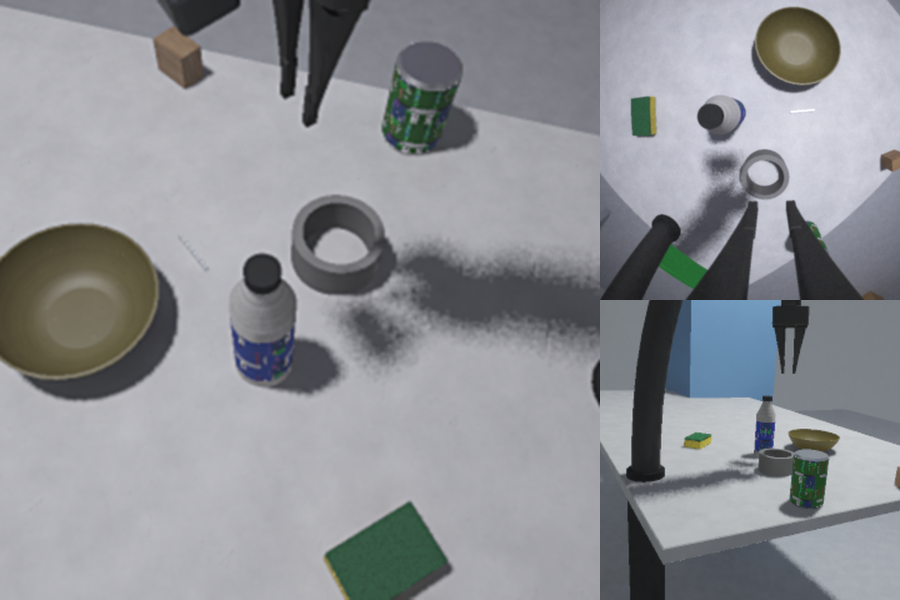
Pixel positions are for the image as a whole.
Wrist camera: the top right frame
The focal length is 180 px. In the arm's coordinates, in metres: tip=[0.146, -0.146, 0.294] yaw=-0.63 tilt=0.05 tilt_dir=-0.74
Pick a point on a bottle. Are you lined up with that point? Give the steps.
Bottle: pixel (715, 114)
Going straight down, the gripper lands at: (764, 144)
Offset right in the picture ≈ -0.058 m
Offset up in the picture ≈ 0.073 m
Picture right, in the arm's axes = (cos(yaw), sin(yaw)) = (cos(-0.63), sin(-0.63)) = (0.808, -0.589)
Picture up, in the arm's axes = (-sin(yaw), cos(yaw)) = (0.589, 0.808)
Move = offset right * picture right + offset up * picture up = -0.058 * (0.808, -0.589) + 0.073 * (0.589, 0.808) = (-0.004, 0.093) m
New position = tip + move = (0.146, -0.146) + (-0.004, 0.093) = (0.142, -0.053) m
Length of the move = sqrt((-0.004)^2 + 0.093^2) = 0.093 m
Lined up (within 0.02 m)? 0.093 >= 0.02, so no
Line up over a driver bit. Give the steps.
Driver bit: pixel (801, 110)
Going straight down, the gripper lands at: (764, 144)
Offset right in the picture ≈ 0.081 m
Offset up in the picture ≈ 0.072 m
Picture right, in the arm's axes = (cos(yaw), sin(yaw)) = (cos(-0.63), sin(-0.63)) = (0.808, -0.589)
Picture up, in the arm's axes = (-sin(yaw), cos(yaw)) = (0.589, 0.808)
Move = offset right * picture right + offset up * picture up = 0.081 * (0.808, -0.589) + 0.072 * (0.589, 0.808) = (0.108, 0.010) m
New position = tip + move = (0.146, -0.146) + (0.108, 0.010) = (0.254, -0.136) m
Length of the move = sqrt(0.108^2 + 0.010^2) = 0.108 m
Lined up to begin with (within 0.02 m)? 0.108 >= 0.02, so no
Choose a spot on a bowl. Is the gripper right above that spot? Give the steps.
Bowl: pixel (797, 45)
Going straight down, the gripper lands at: (764, 144)
Offset right in the picture ≈ 0.077 m
Offset up in the picture ≈ 0.216 m
Picture right, in the arm's axes = (cos(yaw), sin(yaw)) = (cos(-0.63), sin(-0.63)) = (0.808, -0.589)
Picture up, in the arm's axes = (-sin(yaw), cos(yaw)) = (0.589, 0.808)
Move = offset right * picture right + offset up * picture up = 0.077 * (0.808, -0.589) + 0.216 * (0.589, 0.808) = (0.189, 0.129) m
New position = tip + move = (0.146, -0.146) + (0.189, 0.129) = (0.335, -0.017) m
Length of the move = sqrt(0.189^2 + 0.129^2) = 0.229 m
Lined up (within 0.02 m)? 0.229 >= 0.02, so no
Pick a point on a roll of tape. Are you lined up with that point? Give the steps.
Roll of tape: pixel (769, 188)
Going straight down, the gripper lands at: (764, 144)
Offset right in the picture ≈ 0.008 m
Offset up in the picture ≈ -0.096 m
Picture right, in the arm's axes = (cos(yaw), sin(yaw)) = (cos(-0.63), sin(-0.63)) = (0.808, -0.589)
Picture up, in the arm's axes = (-sin(yaw), cos(yaw)) = (0.589, 0.808)
Move = offset right * picture right + offset up * picture up = 0.008 * (0.808, -0.589) + (-0.096) * (0.589, 0.808) = (-0.050, -0.082) m
New position = tip + move = (0.146, -0.146) + (-0.050, -0.082) = (0.096, -0.228) m
Length of the move = sqrt((-0.050)^2 + (-0.082)^2) = 0.096 m
Lined up (within 0.02 m)? 0.096 >= 0.02, so no
